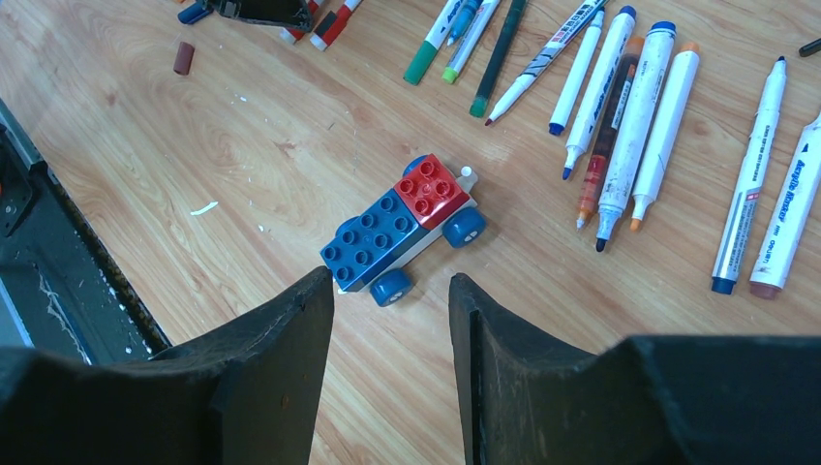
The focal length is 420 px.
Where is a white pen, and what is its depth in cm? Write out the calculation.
Position in the image: (753, 165)
Opposite edges: (720, 293), (783, 57)
Size in pixels = √((783 − 720)² + (293 − 57)²) = 244 px
Real size ≈ 13.1 cm
Depth = focal length × real size / size in pixels = 420 × 13.1 / 244 = 22.5 cm
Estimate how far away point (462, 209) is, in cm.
25.8
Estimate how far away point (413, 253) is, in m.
0.28
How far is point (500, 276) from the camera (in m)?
0.27
